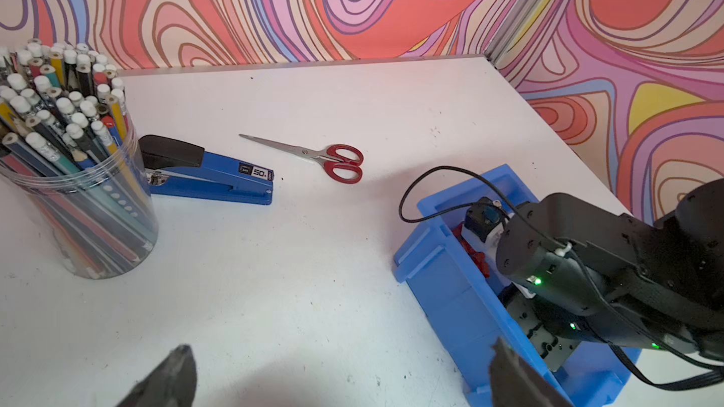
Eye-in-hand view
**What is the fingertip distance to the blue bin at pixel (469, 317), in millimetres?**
288 millimetres

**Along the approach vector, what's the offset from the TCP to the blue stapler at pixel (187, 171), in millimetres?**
265 millimetres

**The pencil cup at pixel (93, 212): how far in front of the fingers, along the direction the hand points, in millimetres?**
152 millimetres

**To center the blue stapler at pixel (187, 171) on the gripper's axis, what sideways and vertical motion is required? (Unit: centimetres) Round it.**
16 centimetres to the left, then 7 centimetres down

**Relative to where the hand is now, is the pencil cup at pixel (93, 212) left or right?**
left

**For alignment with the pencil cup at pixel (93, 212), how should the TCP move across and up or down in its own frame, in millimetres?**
185 millimetres to the left, then 52 millimetres down

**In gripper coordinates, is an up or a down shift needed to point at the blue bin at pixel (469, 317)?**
down

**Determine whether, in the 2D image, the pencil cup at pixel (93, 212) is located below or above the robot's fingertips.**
above

